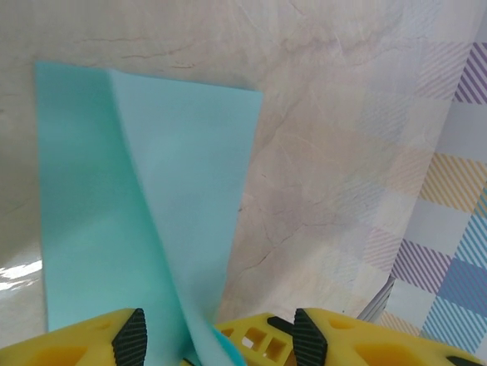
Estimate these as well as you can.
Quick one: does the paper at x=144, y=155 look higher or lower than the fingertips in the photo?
higher
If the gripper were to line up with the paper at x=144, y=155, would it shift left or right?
left
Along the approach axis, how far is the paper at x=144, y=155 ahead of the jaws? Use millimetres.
about 46 millimetres
